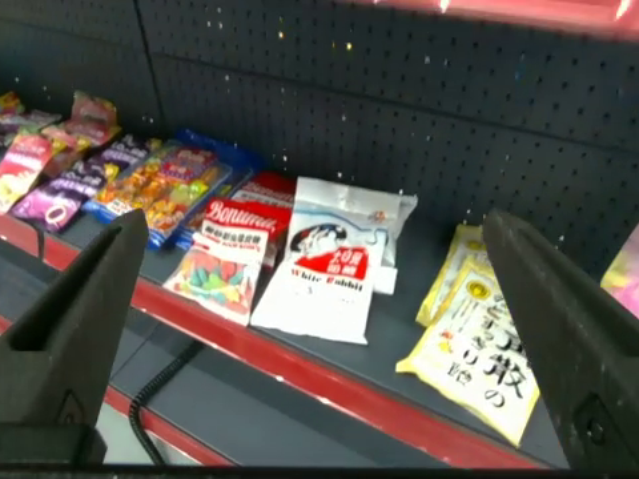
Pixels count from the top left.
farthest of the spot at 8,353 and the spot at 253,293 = The spot at 253,293
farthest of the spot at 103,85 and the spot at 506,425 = The spot at 103,85
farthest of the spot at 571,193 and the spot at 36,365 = The spot at 571,193
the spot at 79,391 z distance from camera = 81 millimetres
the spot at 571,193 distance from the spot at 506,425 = 297 millimetres
